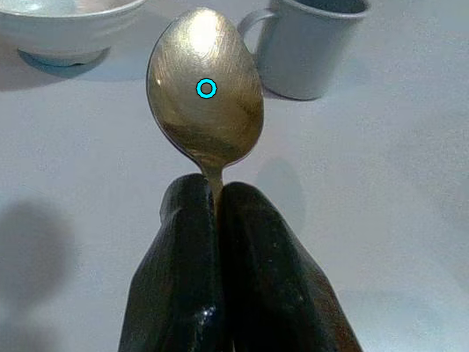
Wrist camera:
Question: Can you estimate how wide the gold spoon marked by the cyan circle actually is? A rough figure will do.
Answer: ~48 mm

